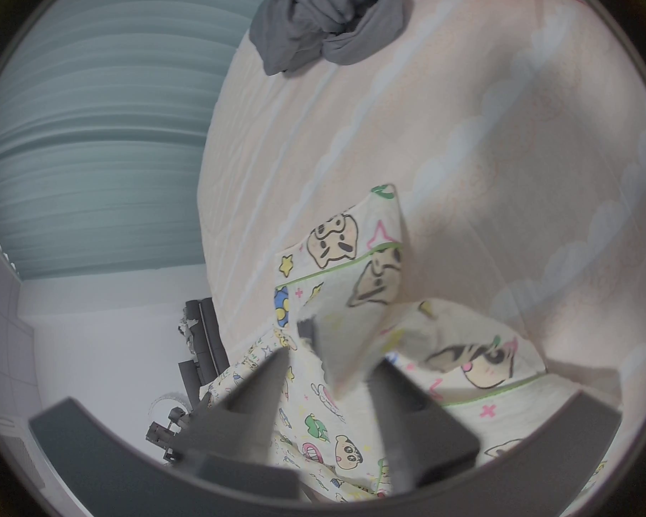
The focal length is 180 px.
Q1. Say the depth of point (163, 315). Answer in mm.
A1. About 1649 mm.

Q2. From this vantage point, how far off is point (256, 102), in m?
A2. 0.256 m, roughly.

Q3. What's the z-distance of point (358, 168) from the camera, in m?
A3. 0.123 m, roughly.

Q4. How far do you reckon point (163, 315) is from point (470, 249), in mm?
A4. About 2567 mm.

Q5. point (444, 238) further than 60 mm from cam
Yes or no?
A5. yes

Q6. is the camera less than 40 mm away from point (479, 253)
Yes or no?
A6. no

